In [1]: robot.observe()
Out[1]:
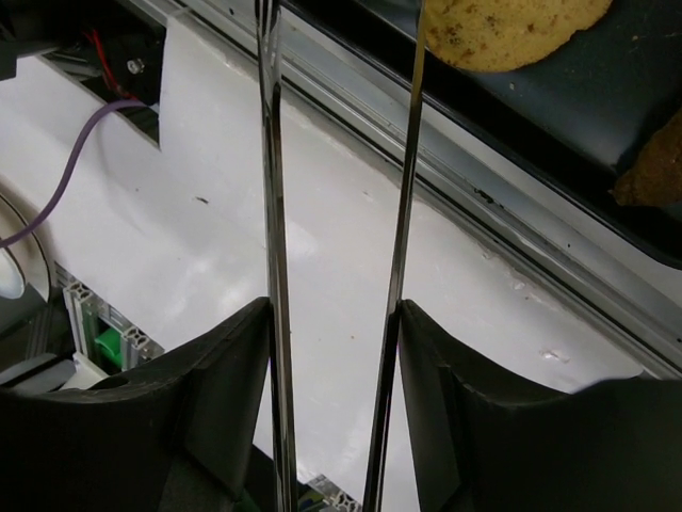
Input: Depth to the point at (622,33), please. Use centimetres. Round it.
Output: 19cm
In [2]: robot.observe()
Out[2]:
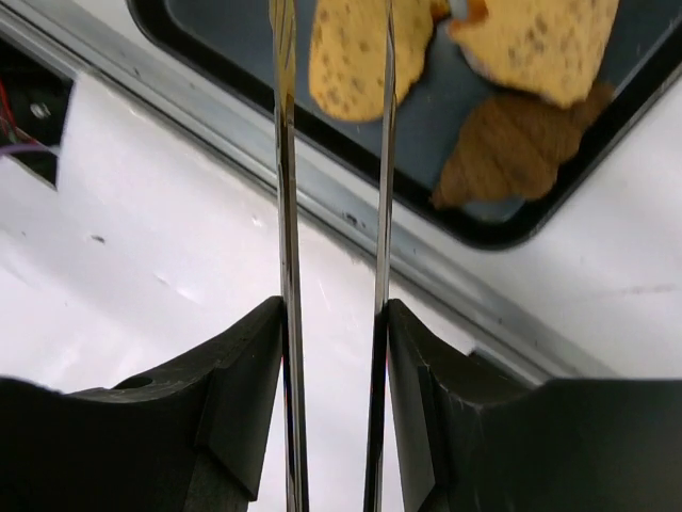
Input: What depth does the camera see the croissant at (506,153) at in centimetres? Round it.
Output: 25cm
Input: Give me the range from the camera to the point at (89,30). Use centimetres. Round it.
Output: 34cm
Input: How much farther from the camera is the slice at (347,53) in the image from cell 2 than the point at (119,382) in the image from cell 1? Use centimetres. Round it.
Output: 19cm
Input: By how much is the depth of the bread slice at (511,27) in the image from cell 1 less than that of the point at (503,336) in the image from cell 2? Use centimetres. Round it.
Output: 19cm
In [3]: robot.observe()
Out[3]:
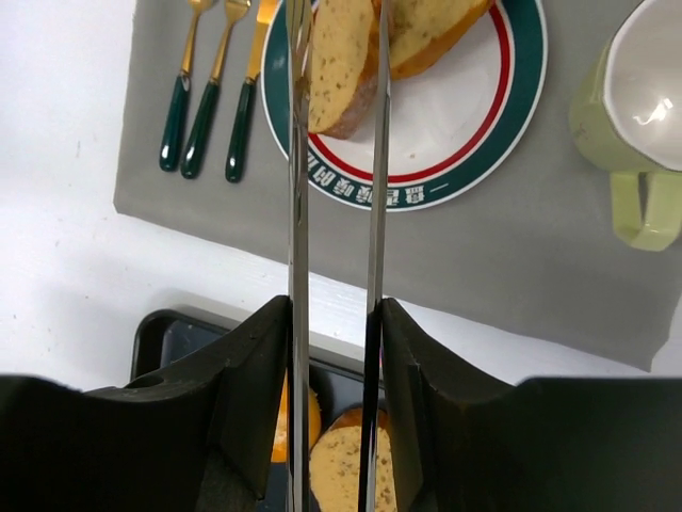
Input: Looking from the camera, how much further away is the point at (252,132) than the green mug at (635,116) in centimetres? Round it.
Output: 8cm
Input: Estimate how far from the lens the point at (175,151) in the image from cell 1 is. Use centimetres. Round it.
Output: 38cm
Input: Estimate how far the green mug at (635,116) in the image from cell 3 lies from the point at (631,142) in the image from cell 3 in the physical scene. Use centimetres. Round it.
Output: 11cm
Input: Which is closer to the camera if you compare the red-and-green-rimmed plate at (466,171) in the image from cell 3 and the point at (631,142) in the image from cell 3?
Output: the point at (631,142) in the image from cell 3
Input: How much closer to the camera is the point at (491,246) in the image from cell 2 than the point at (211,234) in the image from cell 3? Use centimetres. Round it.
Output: 6cm
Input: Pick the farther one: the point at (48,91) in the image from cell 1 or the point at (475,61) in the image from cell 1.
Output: the point at (48,91) in the image from cell 1
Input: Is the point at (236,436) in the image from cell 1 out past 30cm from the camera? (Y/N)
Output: N
